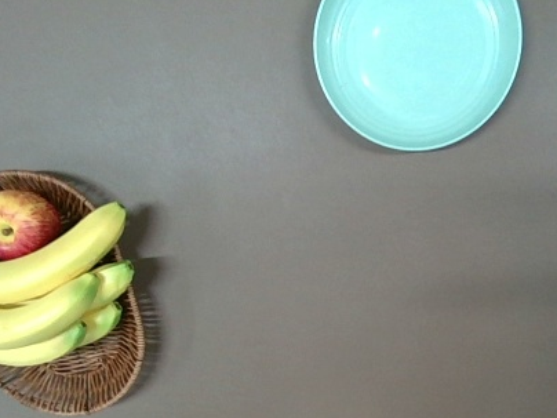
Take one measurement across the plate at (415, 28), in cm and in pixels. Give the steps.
Actual size ≈ 19.8 cm
Edges: (313, 49), (520, 49)
Size in the image = 520 - 313 = 207 px
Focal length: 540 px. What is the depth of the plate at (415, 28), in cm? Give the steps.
Distance = focal length × actual size / size in the image = 540 × 19.8 / 207 = 51.7 cm
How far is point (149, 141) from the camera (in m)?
0.57
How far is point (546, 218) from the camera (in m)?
0.57
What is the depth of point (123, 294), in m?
0.59
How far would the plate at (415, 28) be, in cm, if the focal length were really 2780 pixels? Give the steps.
Distance = focal length × actual size / size in the image = 2780 × 19.8 / 207 = 265.9 cm
